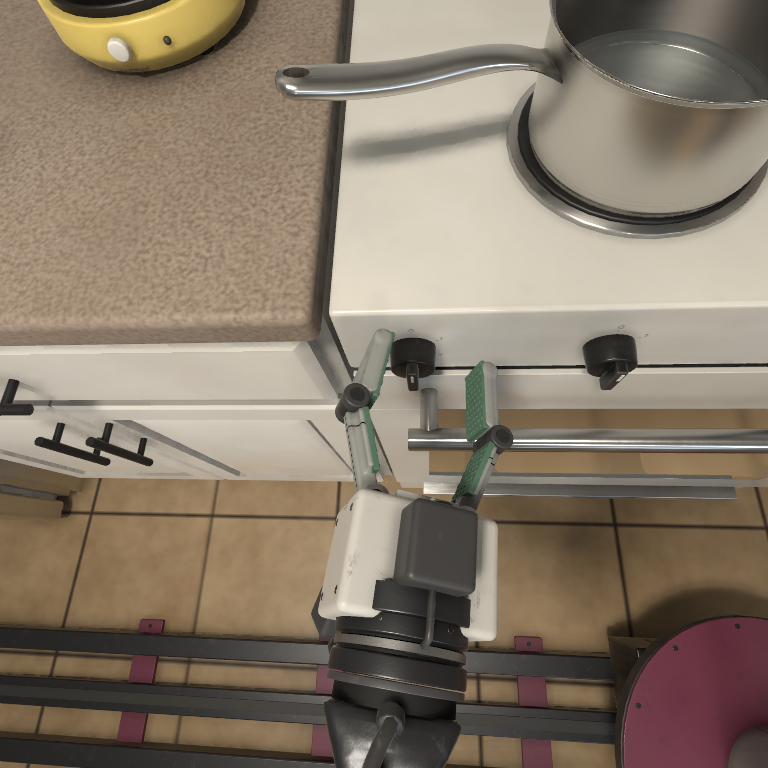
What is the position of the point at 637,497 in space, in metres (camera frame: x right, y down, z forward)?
(0.521, 0.233, 0.936)

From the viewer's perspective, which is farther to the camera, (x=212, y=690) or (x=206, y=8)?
(x=212, y=690)

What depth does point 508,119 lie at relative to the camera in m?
0.382

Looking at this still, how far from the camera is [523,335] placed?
1.152 ft

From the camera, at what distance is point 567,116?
0.295 metres

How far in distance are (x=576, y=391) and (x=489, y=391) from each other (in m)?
0.193

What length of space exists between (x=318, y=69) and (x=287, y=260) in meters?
0.122

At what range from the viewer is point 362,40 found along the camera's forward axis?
0.436 m

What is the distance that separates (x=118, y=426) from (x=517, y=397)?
558 mm

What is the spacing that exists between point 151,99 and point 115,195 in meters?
0.113

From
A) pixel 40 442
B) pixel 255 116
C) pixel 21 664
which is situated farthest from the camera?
pixel 21 664

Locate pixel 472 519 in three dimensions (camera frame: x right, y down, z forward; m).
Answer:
(0.040, 0.062, 0.208)

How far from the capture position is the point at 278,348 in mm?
400

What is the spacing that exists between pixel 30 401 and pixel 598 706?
1198 millimetres

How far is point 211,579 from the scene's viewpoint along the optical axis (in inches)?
44.95

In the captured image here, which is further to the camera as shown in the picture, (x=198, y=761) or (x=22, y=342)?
(x=198, y=761)

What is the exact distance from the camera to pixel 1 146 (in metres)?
0.417

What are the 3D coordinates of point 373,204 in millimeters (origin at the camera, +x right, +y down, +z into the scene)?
(-8, -143, 363)

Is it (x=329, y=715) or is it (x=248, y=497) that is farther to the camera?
(x=248, y=497)

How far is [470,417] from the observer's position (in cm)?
30.0

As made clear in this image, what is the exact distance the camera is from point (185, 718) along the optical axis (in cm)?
103.8

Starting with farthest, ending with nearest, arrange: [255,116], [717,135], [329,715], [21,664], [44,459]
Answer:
1. [21,664]
2. [44,459]
3. [255,116]
4. [717,135]
5. [329,715]

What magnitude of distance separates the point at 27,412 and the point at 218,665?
0.867m
